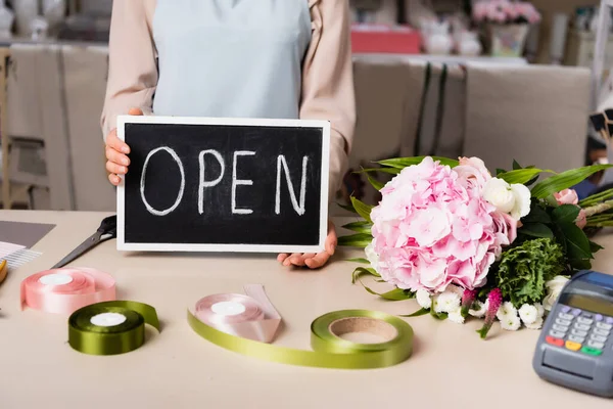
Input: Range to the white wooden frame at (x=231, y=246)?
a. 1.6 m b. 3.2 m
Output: a
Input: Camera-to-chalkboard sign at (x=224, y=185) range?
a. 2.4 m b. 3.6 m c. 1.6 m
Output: c
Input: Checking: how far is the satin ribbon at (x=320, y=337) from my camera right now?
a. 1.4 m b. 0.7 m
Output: a
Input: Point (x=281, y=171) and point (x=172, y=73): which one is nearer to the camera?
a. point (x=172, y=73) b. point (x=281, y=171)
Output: b
